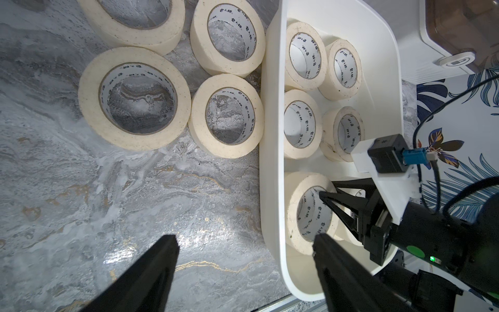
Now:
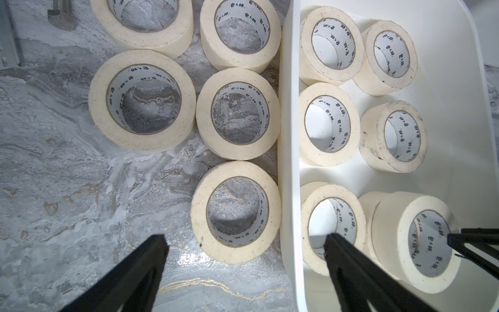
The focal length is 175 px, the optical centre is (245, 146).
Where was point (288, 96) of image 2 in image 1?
[275, 104]
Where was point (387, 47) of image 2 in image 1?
[342, 61]
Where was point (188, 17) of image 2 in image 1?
[181, 18]
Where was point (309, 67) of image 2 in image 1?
[287, 75]
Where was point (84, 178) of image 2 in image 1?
[70, 179]
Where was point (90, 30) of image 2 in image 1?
[64, 14]
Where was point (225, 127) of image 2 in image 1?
[214, 125]
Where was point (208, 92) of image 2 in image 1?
[203, 94]
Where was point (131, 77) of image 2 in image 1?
[120, 74]
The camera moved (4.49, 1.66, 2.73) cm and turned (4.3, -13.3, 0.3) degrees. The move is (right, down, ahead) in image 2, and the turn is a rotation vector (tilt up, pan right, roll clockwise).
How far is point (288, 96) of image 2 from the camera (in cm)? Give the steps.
Match in image 1: (275, 104)
Lens distortion: small
With the camera's turn undone = (275, 104) rotated by (-4.3, 13.3, -0.3) degrees = (318, 115)
Shift in x = 318 − 288 = 30 px
Pixels from centre = 318 − 245 = 73 px
Depth = (focal length × move right − pixels from centre × move ahead) / shift = (175 × 4.49 − 73 × 2.73) / 30 = (785.75 − 199.29) / 30 = 586.46 / 30 = 19.5 cm
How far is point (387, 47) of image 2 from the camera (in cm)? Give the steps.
Match in image 1: (342, 61)
Lens distortion: small, but non-square pixels can throw off triangulation
Depth ≈ 33.1 cm
